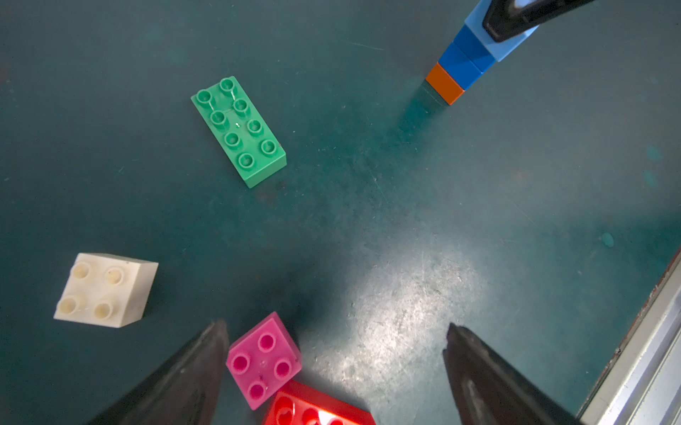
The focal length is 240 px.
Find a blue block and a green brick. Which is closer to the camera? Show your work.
Blue block: pixel (462, 65), depth ≈ 17.6 cm
Green brick: pixel (238, 130), depth ≈ 15.3 cm
Depths: 15.3 < 17.6
Answer: green brick
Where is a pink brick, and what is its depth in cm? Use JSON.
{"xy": [263, 358], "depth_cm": 13.0}
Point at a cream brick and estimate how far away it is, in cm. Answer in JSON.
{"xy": [104, 290], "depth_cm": 12.3}
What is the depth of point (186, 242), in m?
0.151
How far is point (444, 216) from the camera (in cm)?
18.3
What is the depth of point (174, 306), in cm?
14.3
